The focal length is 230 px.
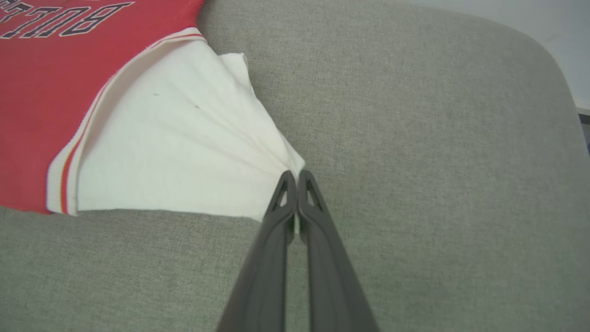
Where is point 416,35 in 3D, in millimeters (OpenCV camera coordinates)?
(126, -131, 225)

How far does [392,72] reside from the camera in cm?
20.5

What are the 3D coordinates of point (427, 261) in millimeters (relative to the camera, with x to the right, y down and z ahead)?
(94, 69, 155)

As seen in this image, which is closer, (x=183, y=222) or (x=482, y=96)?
(x=183, y=222)

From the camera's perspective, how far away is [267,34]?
0.210m

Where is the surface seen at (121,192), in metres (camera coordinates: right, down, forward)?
(-0.118, 0.019, 0.151)

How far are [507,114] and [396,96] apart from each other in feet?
0.360

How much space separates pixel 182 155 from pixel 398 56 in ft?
0.688

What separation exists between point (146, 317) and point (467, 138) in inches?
10.75

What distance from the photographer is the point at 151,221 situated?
151mm

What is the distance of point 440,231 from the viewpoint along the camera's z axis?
0.162m

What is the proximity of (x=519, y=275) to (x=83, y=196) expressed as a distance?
1.042ft

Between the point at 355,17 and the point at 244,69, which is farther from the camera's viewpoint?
the point at 355,17

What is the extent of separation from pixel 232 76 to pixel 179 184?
83 millimetres

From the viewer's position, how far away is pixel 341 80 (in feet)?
0.646

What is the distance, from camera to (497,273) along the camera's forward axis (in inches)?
6.11

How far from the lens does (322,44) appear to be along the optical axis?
0.688 ft

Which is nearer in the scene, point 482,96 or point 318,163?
point 318,163

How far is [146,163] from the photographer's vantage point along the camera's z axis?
0.154 meters

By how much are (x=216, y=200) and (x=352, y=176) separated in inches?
3.92

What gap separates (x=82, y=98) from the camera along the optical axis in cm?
16.8
